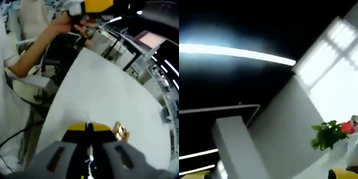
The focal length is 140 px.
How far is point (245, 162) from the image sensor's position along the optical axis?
8.945 ft

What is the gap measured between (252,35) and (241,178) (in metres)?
2.772

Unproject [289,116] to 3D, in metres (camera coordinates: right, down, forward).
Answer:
(0.495, 0.626, 3.196)

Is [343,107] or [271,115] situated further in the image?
[271,115]

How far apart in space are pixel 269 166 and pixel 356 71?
3.347m

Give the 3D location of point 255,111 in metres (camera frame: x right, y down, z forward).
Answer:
(-0.377, 0.619, 3.951)

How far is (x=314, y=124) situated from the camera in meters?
2.715

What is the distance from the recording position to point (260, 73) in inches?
122.86

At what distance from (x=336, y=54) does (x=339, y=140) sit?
1.967 meters

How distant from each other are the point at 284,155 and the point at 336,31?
3103mm

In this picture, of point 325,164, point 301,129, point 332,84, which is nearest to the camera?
point 325,164

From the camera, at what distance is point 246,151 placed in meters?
2.956

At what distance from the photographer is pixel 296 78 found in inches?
123.23

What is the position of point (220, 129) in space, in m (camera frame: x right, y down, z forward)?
(-1.120, 0.907, 3.051)

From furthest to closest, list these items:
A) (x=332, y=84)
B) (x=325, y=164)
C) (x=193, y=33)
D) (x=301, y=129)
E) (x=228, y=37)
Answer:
(x=301, y=129), (x=332, y=84), (x=228, y=37), (x=193, y=33), (x=325, y=164)

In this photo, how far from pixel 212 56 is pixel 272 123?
225.0 centimetres

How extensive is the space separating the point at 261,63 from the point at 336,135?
2.193 meters

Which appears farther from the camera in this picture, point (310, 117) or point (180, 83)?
point (310, 117)

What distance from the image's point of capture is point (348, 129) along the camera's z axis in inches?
60.23

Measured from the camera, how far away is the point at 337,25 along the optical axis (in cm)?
240.7

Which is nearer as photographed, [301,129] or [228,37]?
[228,37]

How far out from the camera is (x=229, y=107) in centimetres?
317.4

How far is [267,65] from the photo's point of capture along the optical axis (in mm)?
3020
